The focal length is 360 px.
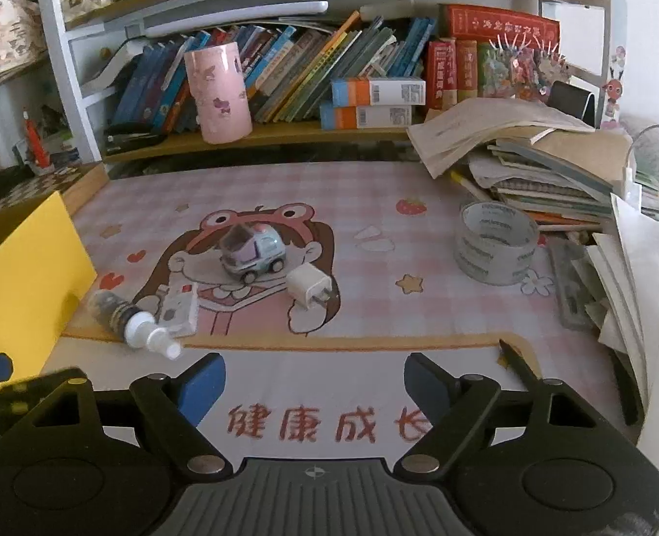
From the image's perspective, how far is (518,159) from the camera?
14.31 inches

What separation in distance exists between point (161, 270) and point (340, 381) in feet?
0.765

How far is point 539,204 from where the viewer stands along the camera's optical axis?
362 mm

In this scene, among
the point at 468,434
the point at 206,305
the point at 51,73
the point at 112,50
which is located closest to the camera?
the point at 468,434

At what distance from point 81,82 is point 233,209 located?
1.467 feet

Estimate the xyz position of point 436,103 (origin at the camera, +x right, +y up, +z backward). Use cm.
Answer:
(17.9, 27.2, -54.4)

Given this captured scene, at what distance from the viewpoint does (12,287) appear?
230mm

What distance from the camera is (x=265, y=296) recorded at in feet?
1.065

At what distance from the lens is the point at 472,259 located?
317mm

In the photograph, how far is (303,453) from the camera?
0.209 m

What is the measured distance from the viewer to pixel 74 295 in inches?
12.55

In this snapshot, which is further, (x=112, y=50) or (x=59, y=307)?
(x=112, y=50)

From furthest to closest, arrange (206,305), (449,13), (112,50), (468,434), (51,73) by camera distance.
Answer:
1. (51,73)
2. (112,50)
3. (449,13)
4. (206,305)
5. (468,434)

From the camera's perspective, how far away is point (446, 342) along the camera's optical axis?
0.886ft

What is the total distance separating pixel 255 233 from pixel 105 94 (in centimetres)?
54.4

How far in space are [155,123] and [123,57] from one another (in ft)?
0.505

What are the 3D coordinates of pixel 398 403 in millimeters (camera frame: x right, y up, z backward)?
(48, -92, -234)

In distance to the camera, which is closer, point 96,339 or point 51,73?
point 96,339

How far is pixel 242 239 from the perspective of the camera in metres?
0.323

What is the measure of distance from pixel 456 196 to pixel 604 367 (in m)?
0.284

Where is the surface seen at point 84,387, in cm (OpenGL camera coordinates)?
(-6.1, -3.0, -7.2)

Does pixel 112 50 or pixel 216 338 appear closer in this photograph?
pixel 216 338

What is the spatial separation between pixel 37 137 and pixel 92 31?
25.0 cm
